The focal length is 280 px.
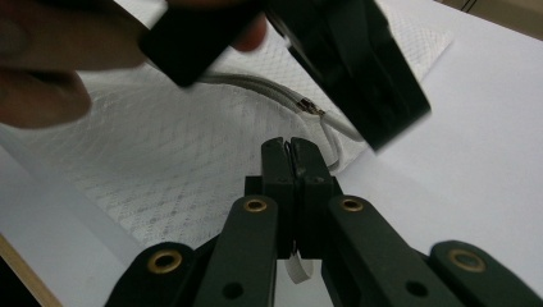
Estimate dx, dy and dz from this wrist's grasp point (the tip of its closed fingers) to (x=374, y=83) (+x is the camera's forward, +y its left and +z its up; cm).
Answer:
(-3.1, -2.2, 2.9)

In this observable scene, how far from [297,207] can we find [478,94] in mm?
234

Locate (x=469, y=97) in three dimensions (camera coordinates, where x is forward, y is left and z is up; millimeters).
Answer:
(225, -162, 46)

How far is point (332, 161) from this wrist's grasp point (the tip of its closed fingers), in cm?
4.9

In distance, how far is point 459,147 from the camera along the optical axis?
182 millimetres

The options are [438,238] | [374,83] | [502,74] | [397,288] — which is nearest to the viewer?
[397,288]

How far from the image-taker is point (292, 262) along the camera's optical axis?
85 millimetres

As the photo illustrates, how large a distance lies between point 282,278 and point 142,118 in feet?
0.40

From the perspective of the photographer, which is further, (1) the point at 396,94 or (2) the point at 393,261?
(1) the point at 396,94

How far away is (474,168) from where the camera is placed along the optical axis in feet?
0.56

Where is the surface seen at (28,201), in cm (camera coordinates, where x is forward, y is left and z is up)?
(12.4, 10.8, -2.1)

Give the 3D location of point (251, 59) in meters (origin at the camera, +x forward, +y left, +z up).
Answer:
(0.219, 0.015, 0.075)

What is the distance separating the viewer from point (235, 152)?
0.15 metres

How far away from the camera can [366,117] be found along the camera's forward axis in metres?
0.09

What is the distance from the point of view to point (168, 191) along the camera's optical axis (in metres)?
0.14

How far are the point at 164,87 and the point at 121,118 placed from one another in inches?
1.40

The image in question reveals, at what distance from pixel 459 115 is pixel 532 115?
6.8cm

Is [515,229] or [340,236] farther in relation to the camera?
[515,229]

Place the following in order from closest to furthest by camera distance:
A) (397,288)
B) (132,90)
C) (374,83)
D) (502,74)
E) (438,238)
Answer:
(397,288) → (374,83) → (438,238) → (132,90) → (502,74)

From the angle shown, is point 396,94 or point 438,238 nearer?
point 396,94

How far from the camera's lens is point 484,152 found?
18.2 cm

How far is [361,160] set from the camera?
16.4 centimetres

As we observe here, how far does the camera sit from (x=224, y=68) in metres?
0.21

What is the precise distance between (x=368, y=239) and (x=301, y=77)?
0.17 metres

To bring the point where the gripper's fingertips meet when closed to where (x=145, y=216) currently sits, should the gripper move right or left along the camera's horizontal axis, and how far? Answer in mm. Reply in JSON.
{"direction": "left", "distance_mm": 66}

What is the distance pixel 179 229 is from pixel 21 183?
0.259 feet

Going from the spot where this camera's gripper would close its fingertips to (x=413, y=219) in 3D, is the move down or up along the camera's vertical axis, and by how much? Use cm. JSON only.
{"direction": "down", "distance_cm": 2.5}
